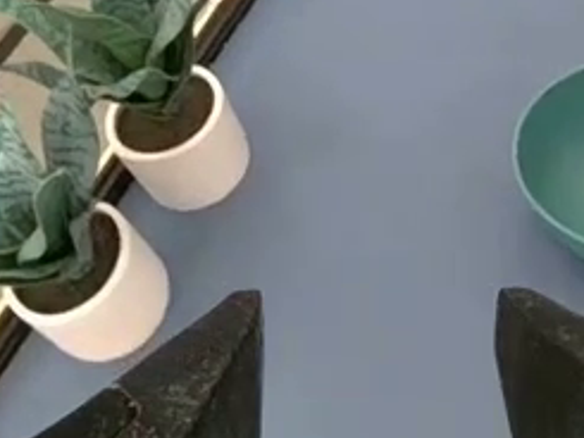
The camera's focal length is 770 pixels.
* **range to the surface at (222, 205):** 62 cm
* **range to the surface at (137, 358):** 57 cm
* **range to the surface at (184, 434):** 7 cm
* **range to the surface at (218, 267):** 59 cm
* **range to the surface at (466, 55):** 64 cm
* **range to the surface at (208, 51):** 70 cm
